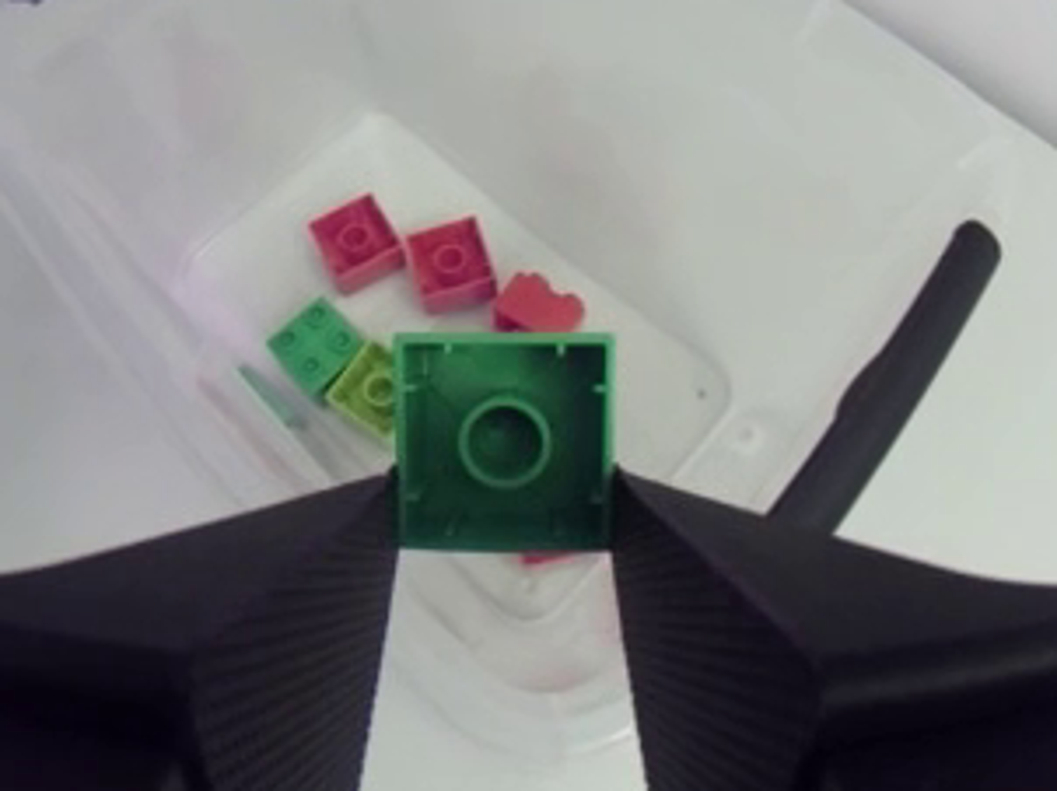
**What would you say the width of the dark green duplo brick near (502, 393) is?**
29 mm

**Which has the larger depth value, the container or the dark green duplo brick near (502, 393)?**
the container

